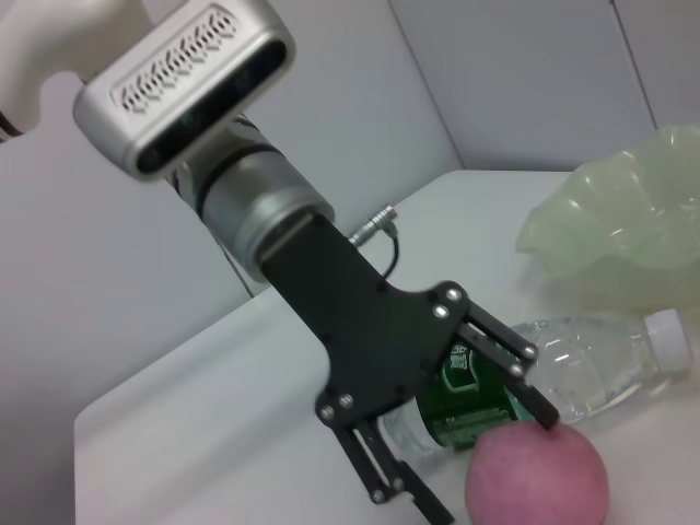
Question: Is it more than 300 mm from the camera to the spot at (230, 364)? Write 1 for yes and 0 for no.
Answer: 1

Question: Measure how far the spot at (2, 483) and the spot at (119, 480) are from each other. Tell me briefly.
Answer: They're about 300 mm apart.

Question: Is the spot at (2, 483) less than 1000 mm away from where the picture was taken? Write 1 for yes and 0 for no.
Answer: 1

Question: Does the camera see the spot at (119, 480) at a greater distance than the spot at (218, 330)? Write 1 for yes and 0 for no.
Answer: 0

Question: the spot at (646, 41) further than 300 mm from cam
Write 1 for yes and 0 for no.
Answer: 1

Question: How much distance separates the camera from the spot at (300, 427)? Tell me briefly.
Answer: Its depth is about 536 mm.

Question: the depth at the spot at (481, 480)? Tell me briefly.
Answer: Somewhere near 297 mm.

